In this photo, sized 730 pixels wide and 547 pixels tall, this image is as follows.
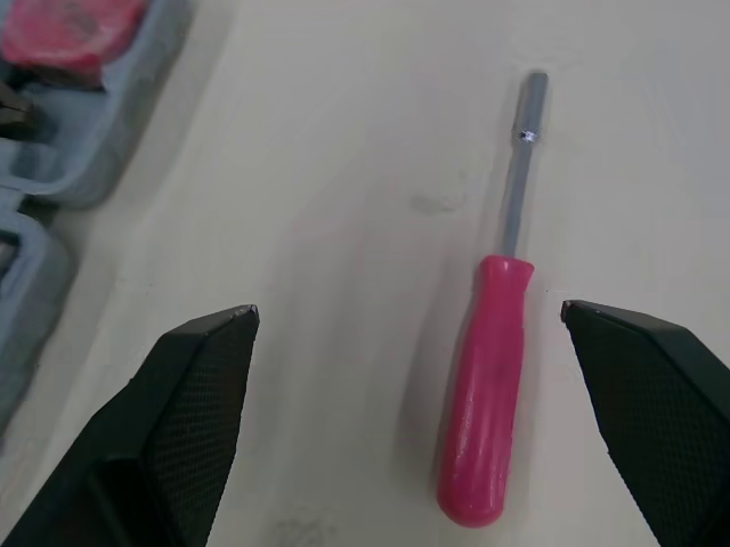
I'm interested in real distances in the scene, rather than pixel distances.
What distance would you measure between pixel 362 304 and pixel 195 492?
102mm

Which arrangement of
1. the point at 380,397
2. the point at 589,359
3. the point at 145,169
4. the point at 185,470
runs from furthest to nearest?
the point at 145,169 > the point at 380,397 > the point at 589,359 > the point at 185,470

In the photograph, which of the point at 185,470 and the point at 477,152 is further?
the point at 477,152

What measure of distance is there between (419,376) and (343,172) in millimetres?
84

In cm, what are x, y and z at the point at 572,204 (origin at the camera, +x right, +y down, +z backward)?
(7.8, -2.7, -17.2)

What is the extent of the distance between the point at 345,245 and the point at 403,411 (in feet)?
0.210

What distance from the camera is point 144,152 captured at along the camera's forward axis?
18.3 centimetres

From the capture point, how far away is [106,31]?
179 millimetres

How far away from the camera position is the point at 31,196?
0.165 m

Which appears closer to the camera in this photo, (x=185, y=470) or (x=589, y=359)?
(x=185, y=470)

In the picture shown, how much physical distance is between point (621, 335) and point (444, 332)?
8.4 cm

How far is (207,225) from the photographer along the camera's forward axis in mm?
173

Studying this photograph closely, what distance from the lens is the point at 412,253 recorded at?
6.68 inches

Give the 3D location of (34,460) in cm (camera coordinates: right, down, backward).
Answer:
(-11.0, 6.2, -14.8)

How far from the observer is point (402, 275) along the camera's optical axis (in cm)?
16.7

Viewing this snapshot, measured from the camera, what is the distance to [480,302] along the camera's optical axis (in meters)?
0.152

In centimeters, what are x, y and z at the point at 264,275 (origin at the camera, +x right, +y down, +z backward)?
(-3.8, 0.0, -16.8)

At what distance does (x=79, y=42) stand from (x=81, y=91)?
0.019 metres

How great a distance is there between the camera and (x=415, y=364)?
0.516 feet

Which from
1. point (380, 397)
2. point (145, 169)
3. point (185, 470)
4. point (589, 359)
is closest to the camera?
point (185, 470)

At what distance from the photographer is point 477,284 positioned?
0.541 ft

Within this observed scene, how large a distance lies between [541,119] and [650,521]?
0.155 metres

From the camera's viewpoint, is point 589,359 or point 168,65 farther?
point 168,65
